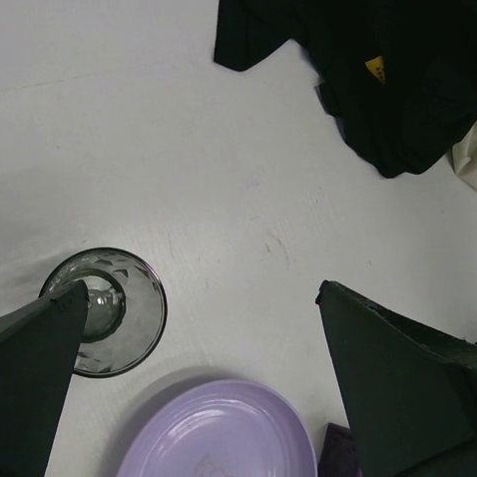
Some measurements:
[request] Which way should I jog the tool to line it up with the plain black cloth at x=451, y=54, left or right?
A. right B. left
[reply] A.
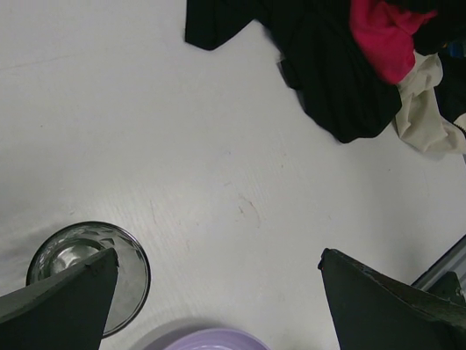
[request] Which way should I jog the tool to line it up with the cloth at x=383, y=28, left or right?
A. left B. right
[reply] B.
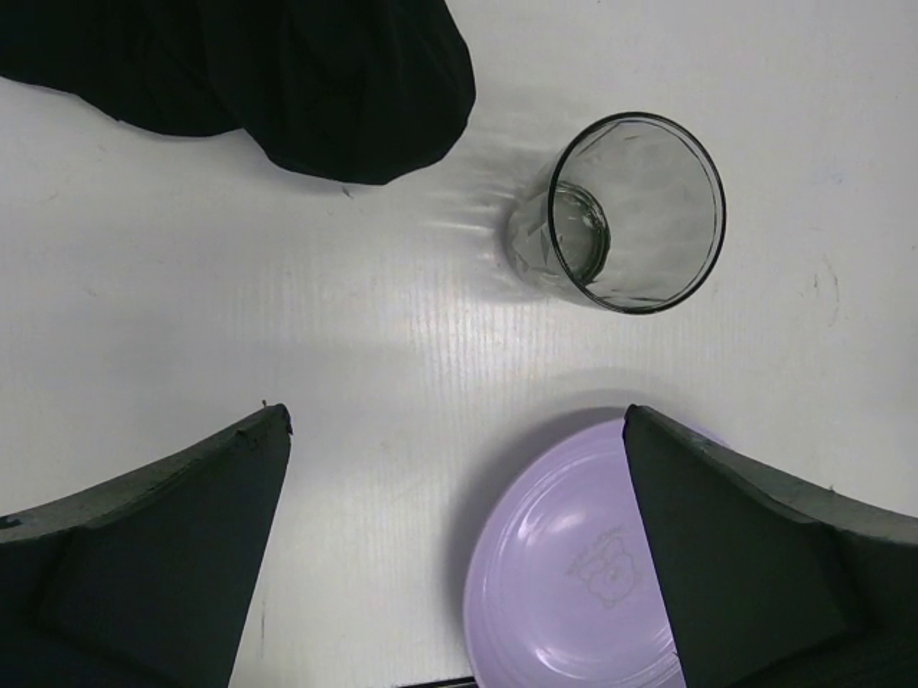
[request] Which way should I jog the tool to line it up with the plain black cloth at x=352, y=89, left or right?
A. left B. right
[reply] A.
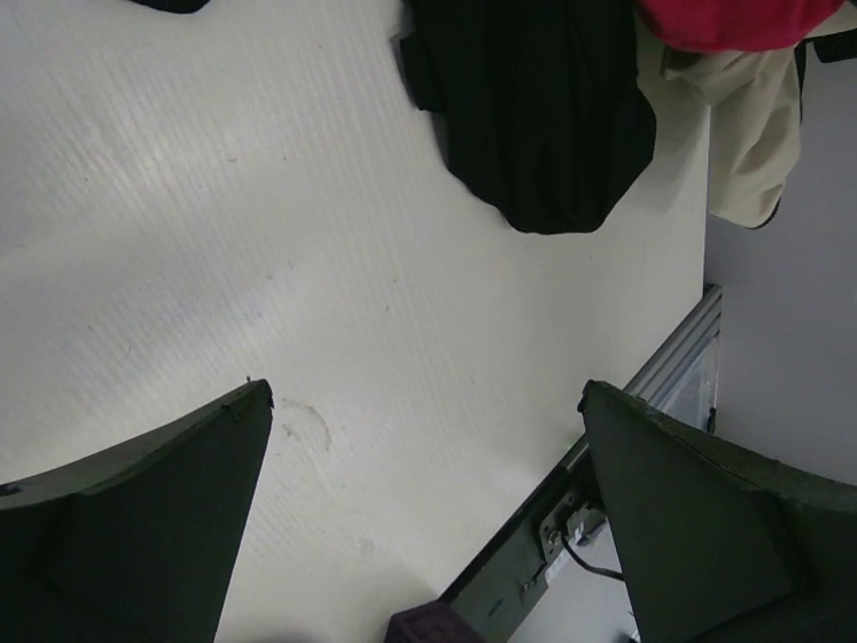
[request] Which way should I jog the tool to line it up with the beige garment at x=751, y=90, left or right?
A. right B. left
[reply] A.
